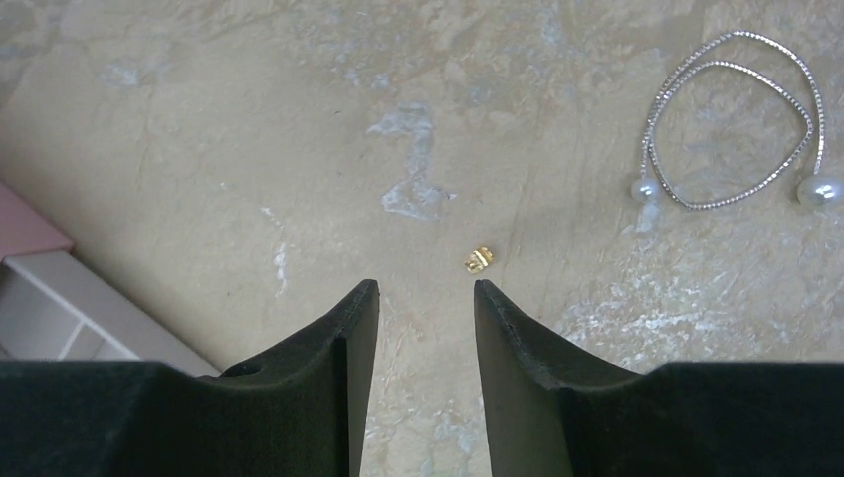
Would a move to the left bring the gripper in line with the pearl at x=821, y=188? True or false?
Answer: False
If the end effector travels 100 millimeters straight along where it's pointed, does it stop short of the pearl at x=821, y=188? True or false?
Answer: False
